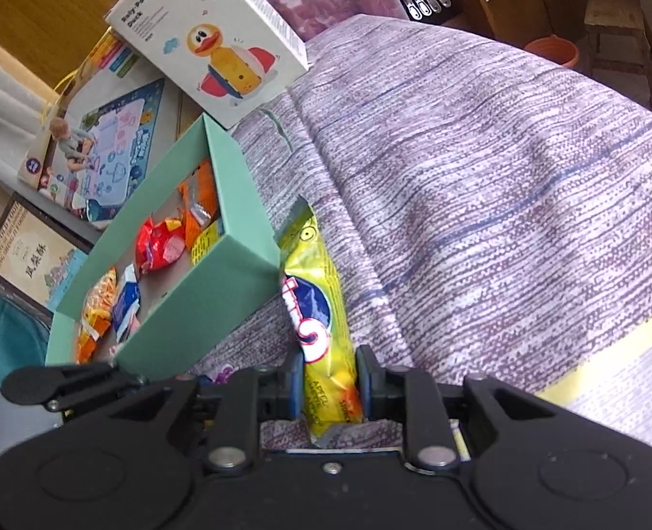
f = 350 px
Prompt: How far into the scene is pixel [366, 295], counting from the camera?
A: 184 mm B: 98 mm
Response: A: 184 mm

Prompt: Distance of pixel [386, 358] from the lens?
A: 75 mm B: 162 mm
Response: B: 162 mm

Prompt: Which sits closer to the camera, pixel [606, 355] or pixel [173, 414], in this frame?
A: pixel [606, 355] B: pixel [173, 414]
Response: B: pixel [173, 414]

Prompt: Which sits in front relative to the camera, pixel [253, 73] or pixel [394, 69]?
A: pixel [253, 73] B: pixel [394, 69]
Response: B: pixel [394, 69]

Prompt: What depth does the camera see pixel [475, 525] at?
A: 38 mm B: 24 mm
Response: A: 38 mm

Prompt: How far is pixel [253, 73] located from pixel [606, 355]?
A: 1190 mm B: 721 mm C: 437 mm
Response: C: 437 mm

